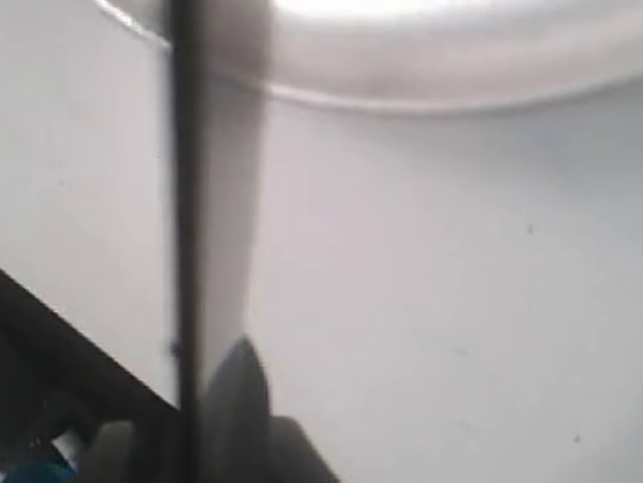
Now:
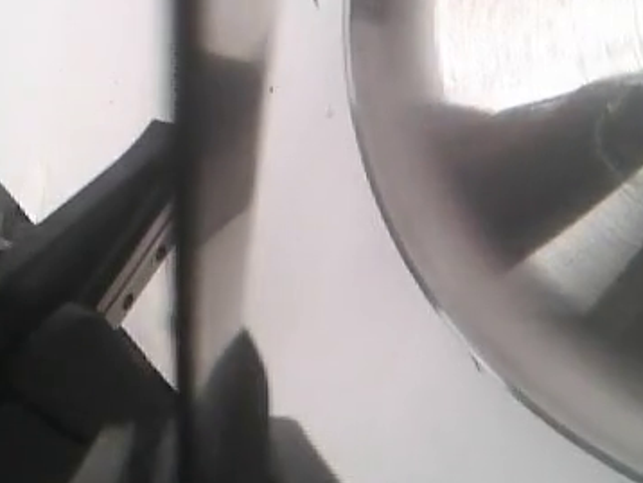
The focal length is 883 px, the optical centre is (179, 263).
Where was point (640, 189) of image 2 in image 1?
out of view
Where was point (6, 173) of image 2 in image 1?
out of view
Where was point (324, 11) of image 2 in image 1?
out of view
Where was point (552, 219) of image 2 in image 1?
out of view
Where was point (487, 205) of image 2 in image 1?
out of view
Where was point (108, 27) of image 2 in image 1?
out of view
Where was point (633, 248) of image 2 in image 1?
out of view
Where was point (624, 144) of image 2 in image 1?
out of view
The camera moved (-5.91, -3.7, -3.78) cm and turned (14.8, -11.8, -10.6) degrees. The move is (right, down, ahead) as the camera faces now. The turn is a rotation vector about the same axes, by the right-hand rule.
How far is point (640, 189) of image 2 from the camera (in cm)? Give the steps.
In image 1: out of view, so can't triangulate
Estimated depth ~ 23.8 cm
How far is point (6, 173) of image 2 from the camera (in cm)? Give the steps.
In image 1: out of view, so can't triangulate
Estimated depth ~ 51.7 cm
